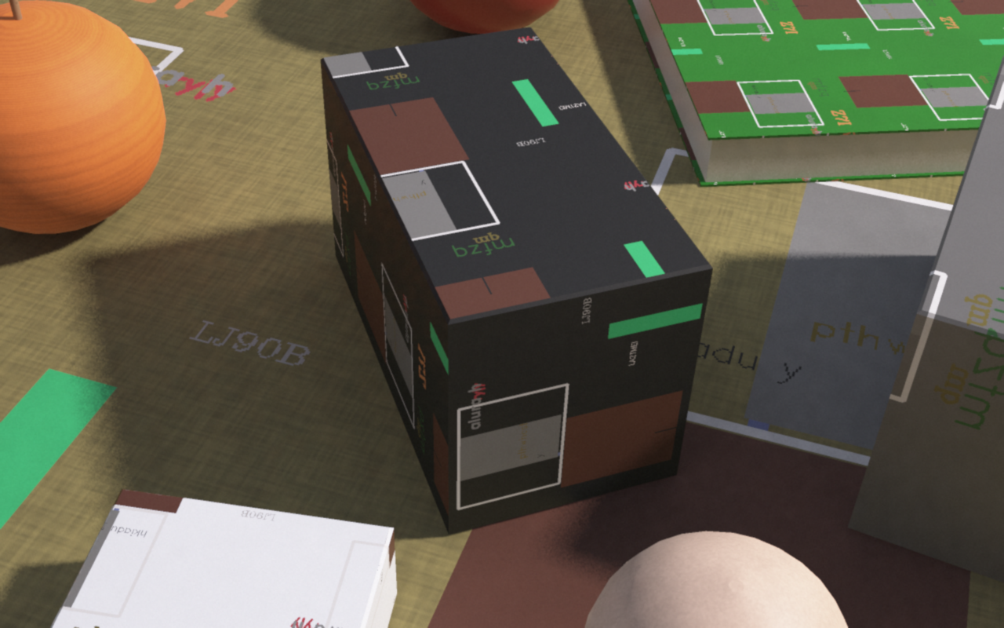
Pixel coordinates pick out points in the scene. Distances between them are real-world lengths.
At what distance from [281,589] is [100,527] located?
0.232 feet

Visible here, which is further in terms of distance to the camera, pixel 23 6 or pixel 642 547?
pixel 23 6

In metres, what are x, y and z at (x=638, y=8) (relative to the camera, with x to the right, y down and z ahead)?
(0.058, -0.130, 0.531)

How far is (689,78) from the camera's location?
1.493 ft

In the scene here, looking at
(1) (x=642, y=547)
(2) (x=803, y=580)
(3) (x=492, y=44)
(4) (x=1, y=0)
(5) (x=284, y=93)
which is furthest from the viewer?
(4) (x=1, y=0)

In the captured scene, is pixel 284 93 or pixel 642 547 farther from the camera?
pixel 284 93

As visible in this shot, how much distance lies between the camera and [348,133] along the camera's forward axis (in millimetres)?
338

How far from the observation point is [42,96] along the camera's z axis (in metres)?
0.364

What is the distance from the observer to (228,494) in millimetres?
328

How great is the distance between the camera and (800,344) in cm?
37.8

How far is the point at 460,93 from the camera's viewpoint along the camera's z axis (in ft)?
1.125

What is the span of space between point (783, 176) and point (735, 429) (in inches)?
4.98

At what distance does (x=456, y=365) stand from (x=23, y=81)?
17.1 cm

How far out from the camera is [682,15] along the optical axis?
49.2cm

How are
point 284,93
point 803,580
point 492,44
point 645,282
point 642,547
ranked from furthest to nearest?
point 284,93 > point 492,44 > point 642,547 > point 645,282 > point 803,580

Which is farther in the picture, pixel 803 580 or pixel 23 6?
pixel 23 6

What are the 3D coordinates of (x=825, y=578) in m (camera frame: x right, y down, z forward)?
(0.081, 0.066, 0.313)

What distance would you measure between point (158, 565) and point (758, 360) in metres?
0.184

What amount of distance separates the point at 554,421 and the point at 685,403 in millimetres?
37

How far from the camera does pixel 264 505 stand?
1.069 ft

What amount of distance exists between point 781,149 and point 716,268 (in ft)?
0.192

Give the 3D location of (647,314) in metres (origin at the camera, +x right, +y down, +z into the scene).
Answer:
(0.034, 0.000, 0.292)

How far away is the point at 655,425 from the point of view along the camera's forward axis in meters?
0.319
